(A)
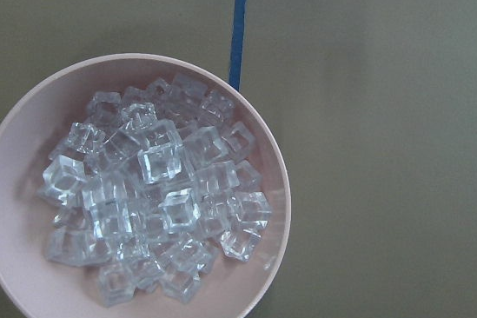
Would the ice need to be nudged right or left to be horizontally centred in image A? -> right
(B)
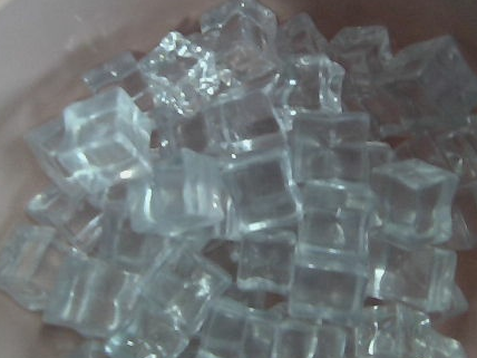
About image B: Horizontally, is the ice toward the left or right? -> right
